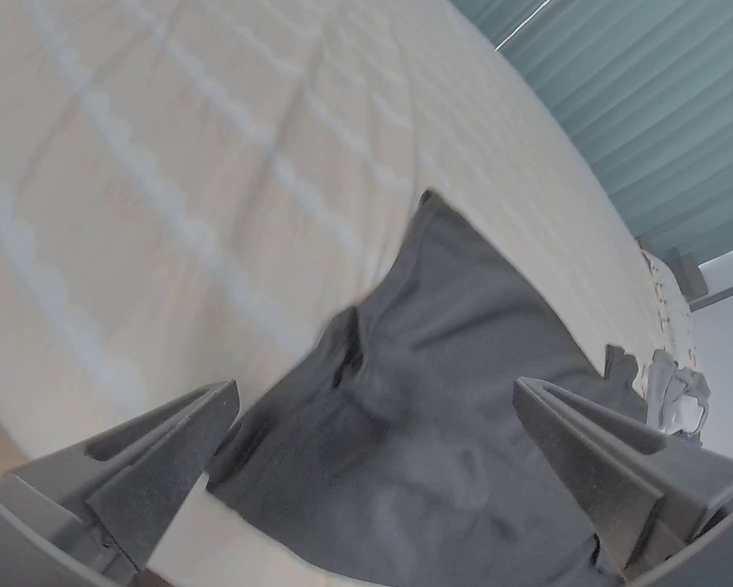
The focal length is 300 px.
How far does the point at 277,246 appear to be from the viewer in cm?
17.0

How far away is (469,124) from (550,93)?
1219mm

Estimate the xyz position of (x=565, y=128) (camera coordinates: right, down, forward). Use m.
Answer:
(0.990, -0.778, 1.143)

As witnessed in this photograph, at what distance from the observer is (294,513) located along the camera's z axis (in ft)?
0.42

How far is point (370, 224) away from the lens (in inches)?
8.40

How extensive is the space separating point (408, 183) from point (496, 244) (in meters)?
0.13

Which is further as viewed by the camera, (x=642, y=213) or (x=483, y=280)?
(x=642, y=213)

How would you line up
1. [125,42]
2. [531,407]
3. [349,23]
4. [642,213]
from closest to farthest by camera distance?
[531,407] < [125,42] < [349,23] < [642,213]

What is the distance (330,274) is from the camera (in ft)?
0.61

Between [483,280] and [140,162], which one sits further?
[483,280]

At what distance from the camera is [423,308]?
0.692 feet

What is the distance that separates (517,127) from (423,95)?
31.9 cm

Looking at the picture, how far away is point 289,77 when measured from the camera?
0.675 ft

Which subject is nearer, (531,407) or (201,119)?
(531,407)

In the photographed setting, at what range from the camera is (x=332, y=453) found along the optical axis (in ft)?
0.48

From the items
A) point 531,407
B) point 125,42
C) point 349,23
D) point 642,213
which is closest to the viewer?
point 531,407

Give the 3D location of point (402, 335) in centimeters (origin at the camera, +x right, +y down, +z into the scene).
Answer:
(2.3, 2.7, 19.3)

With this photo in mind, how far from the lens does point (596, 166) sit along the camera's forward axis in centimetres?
118.1

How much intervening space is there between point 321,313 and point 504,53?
1587mm

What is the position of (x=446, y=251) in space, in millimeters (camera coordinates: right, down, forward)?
(67, -34, 243)

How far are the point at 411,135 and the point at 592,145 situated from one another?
1476mm

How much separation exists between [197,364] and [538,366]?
11.50 inches

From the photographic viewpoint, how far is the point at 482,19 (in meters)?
0.98
